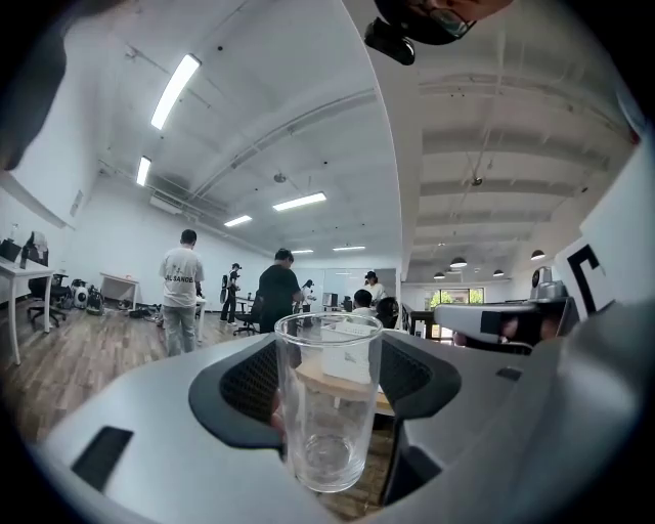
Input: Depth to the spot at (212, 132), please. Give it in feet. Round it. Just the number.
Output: 6
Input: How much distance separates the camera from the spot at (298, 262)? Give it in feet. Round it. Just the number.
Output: 22
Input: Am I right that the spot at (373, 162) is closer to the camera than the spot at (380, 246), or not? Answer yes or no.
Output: yes
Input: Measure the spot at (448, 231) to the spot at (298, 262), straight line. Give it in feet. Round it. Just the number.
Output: 20
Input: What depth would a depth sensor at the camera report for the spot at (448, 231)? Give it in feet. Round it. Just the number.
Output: 15
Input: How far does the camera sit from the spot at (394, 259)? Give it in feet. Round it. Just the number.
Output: 19
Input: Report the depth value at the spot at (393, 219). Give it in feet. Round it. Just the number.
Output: 15
